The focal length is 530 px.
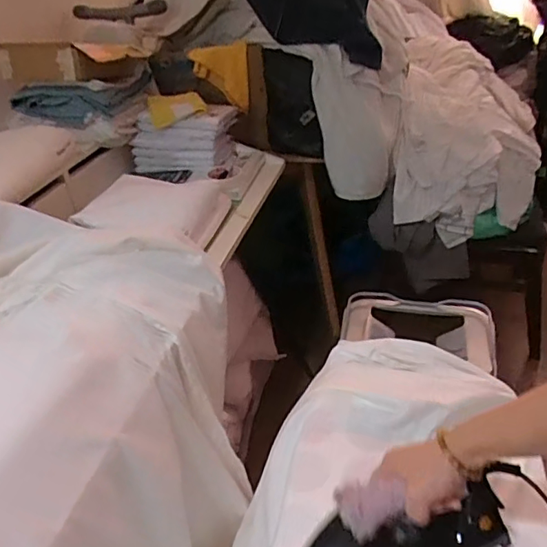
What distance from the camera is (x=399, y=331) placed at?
3.228 feet

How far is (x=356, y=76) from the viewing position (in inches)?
53.19

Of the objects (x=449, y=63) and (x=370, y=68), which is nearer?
(x=370, y=68)

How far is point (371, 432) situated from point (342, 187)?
37.41 inches

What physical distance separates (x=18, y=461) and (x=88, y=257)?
380 millimetres

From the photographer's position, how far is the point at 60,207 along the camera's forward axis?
3.768 feet

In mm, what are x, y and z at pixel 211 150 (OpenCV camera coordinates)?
(-154, -303, 1297)

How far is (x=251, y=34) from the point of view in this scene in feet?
4.734

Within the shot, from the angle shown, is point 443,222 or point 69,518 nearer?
point 69,518

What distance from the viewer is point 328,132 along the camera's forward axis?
146.1 centimetres

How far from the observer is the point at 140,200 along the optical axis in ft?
3.506

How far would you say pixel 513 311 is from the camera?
182.4cm

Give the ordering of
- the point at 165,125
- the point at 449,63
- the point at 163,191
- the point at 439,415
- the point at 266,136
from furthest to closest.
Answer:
the point at 449,63, the point at 266,136, the point at 165,125, the point at 163,191, the point at 439,415

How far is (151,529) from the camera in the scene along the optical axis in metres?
0.750

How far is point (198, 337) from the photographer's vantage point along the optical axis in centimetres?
89.0

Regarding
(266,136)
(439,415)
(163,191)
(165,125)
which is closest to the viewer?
(439,415)

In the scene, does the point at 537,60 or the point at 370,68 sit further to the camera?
the point at 537,60

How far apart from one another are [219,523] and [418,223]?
3.221 feet

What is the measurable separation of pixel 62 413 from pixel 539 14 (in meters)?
2.481

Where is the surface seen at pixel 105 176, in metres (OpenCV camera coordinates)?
(-0.390, -0.224, 1.215)

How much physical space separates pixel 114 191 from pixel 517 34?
194.6cm

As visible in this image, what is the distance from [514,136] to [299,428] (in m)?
1.232

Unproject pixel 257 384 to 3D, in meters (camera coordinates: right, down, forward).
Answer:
(-0.046, 0.313, 1.496)
